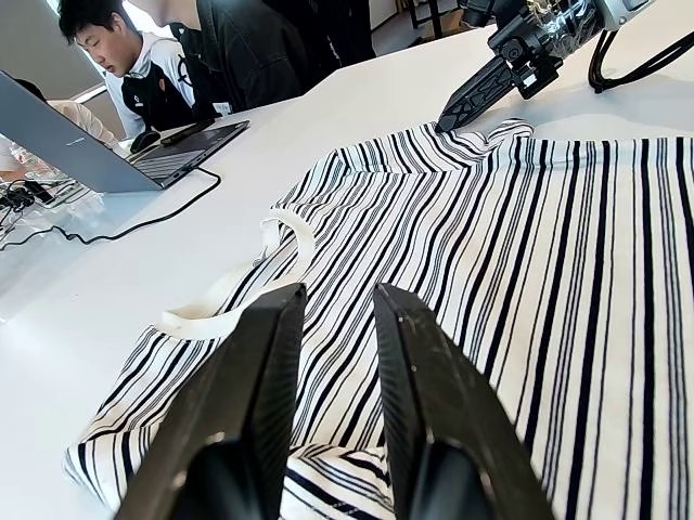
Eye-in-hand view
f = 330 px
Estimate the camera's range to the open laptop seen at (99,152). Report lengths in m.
0.52
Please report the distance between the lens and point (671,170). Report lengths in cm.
21
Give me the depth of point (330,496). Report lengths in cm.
13
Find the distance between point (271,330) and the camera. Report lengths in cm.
7
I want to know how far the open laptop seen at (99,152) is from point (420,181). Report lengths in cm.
52
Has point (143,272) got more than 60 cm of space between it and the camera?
no
